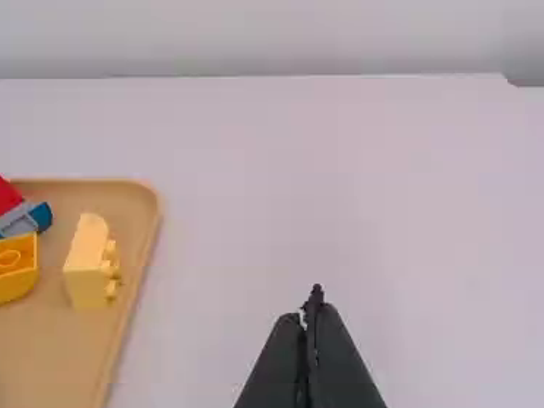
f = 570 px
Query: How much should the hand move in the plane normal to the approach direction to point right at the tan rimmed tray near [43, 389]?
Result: 130 millimeters to the left / 167 millimeters down.
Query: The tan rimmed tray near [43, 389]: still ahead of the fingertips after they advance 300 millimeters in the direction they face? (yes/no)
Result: No.
